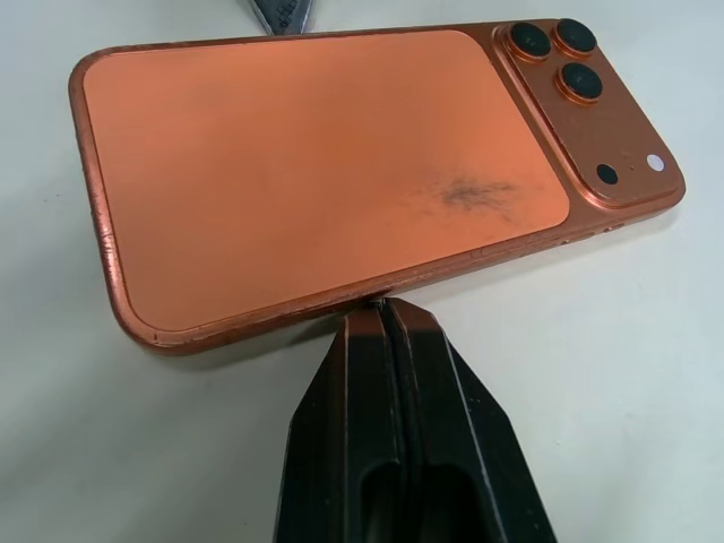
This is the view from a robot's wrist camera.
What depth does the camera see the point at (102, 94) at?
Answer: 9.2 cm
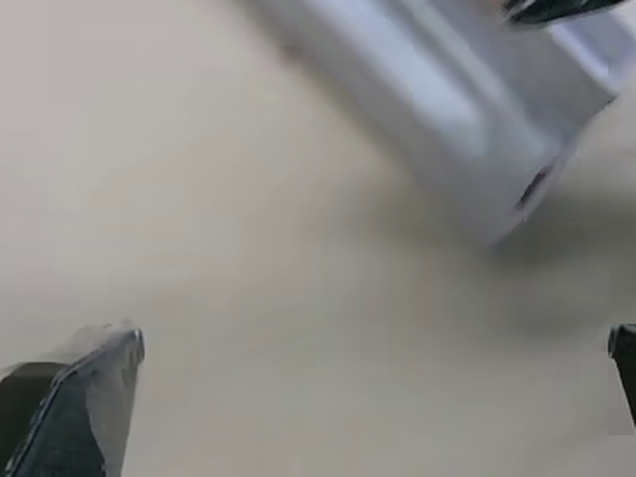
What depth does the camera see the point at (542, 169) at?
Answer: 29.3 cm
